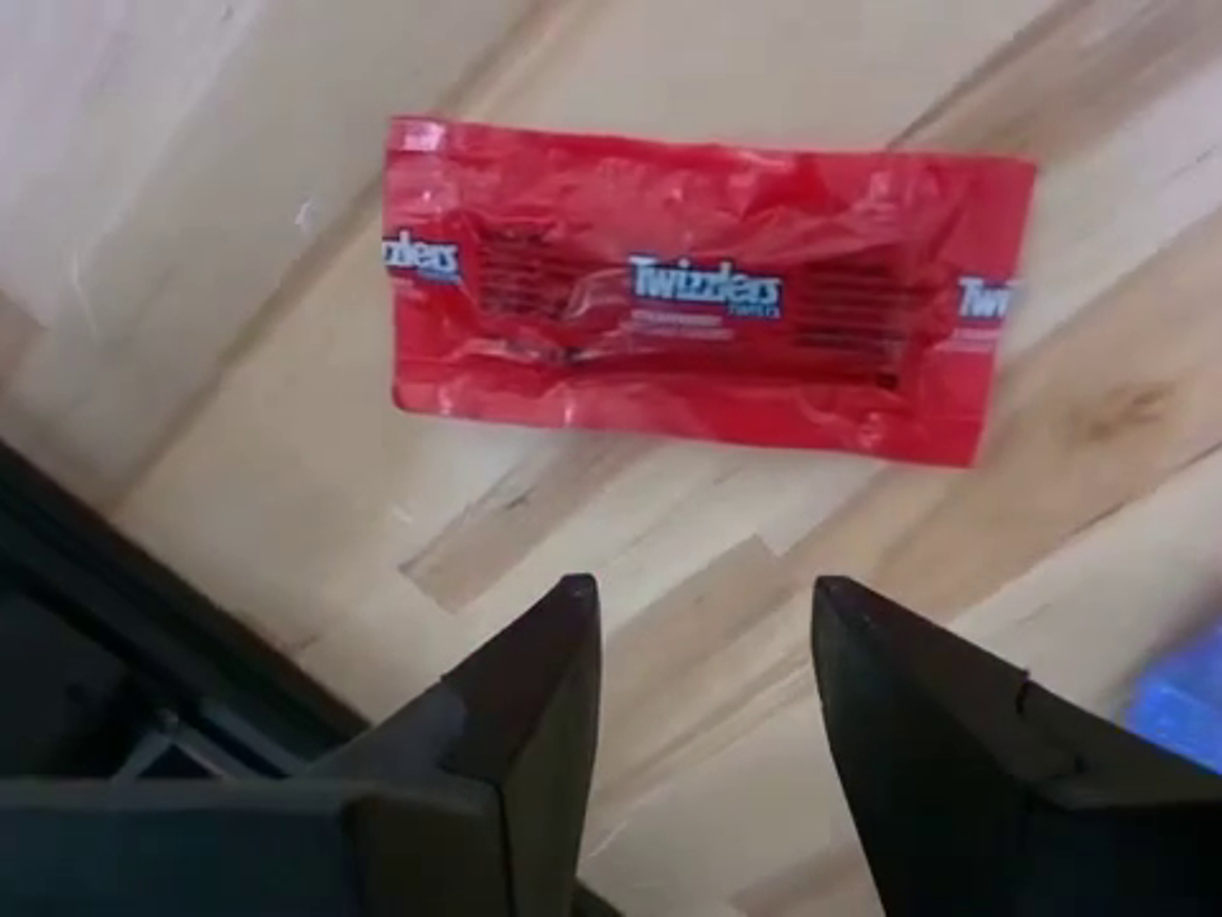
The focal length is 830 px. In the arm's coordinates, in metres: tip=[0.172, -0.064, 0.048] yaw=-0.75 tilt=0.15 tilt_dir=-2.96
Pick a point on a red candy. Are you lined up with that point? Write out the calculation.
Red candy: pixel (703, 291)
Going straight down, the gripper lands at: (713, 440)
Error right in the image: about -0.003 m
Error up in the image: about 0.029 m
Image right, in the arm's axes = (cos(yaw), sin(yaw)) = (cos(-0.75), sin(-0.75)) = (0.732, -0.682)
Image up, in the arm's axes = (-sin(yaw), cos(yaw)) = (0.682, 0.732)
Move = error right * image right + error up * image up = -0.003 * (0.732, -0.682) + 0.029 * (0.682, 0.732) = (0.018, 0.023) m
Goal = tip + move = (0.172, -0.064) + (0.018, 0.023) = (0.190, -0.041) m
Distance to move = sqrt(0.018^2 + 0.023^2) = 0.029 m
Lined up (within 0.02 m)? 0.029 >= 0.02, so no
